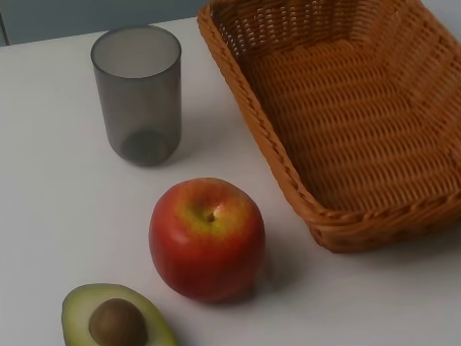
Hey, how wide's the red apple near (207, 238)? Around 7.5 centimeters across.
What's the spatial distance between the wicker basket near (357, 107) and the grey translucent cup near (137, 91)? About 20.5 centimeters apart.
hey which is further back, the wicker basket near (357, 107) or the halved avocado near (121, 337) The wicker basket lies farther out.
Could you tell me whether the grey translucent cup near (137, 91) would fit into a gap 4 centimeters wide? no
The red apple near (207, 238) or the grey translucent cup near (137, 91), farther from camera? The grey translucent cup sits farther back.
